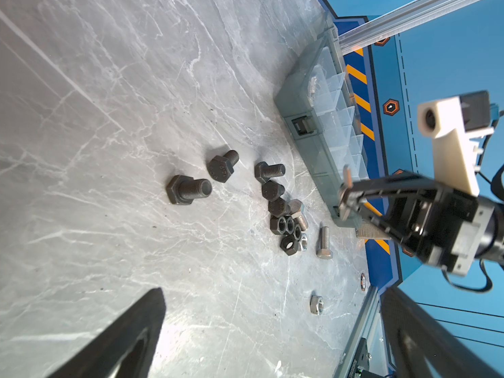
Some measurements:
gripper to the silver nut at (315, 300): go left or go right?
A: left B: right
B
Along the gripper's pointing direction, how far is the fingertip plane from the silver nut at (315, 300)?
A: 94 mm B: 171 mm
B
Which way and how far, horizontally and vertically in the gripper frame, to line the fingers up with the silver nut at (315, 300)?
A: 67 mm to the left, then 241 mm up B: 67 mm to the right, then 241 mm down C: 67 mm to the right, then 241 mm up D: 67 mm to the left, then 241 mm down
B
